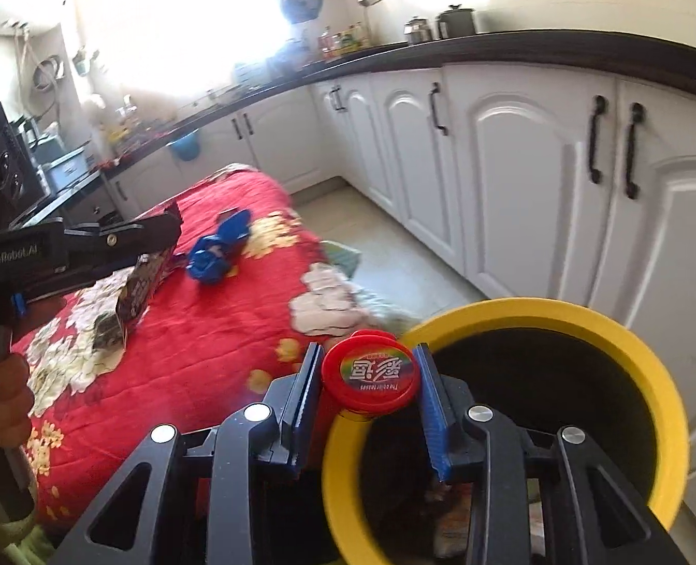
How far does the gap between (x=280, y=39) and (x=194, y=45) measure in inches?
23.88

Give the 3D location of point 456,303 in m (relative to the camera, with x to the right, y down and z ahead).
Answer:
(0.330, 0.067, 0.931)

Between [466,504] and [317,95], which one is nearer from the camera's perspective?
[466,504]

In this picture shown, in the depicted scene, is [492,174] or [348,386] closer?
[348,386]

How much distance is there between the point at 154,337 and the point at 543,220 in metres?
0.60

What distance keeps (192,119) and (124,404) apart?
204.8 centimetres

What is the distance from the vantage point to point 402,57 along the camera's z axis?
0.59 meters

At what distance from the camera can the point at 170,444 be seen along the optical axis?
6.5 cm

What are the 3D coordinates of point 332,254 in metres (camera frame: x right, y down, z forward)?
(-0.017, -0.032, 0.359)

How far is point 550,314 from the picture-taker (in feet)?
0.77

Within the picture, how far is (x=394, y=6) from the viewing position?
1.22 m

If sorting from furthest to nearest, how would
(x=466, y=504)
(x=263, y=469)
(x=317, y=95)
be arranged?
(x=317, y=95)
(x=466, y=504)
(x=263, y=469)

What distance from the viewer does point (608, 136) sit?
27.0 cm

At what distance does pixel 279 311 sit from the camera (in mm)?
247

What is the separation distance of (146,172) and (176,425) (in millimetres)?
1724

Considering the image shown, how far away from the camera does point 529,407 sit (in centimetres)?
29.1

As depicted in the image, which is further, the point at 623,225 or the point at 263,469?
the point at 623,225

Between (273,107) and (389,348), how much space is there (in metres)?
1.74

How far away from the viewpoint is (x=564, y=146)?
0.35m

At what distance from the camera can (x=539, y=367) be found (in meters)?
0.26

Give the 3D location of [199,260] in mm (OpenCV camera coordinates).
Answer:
(-161, -23, 317)

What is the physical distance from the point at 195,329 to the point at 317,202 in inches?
63.53

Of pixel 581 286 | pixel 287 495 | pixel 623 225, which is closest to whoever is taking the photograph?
pixel 287 495
